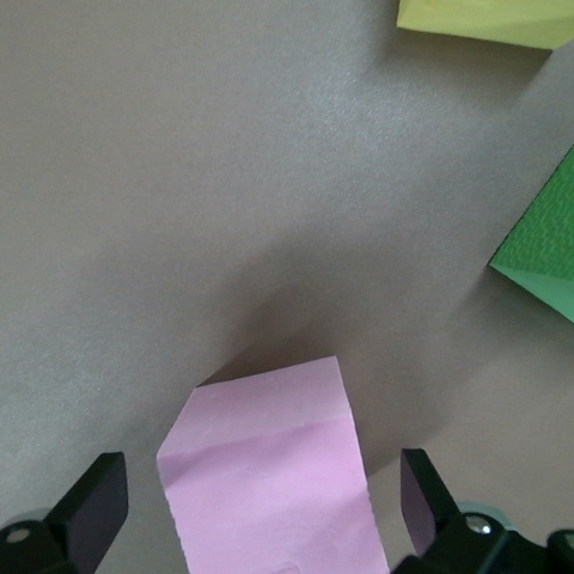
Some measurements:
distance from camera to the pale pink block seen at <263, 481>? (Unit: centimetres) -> 13.7cm
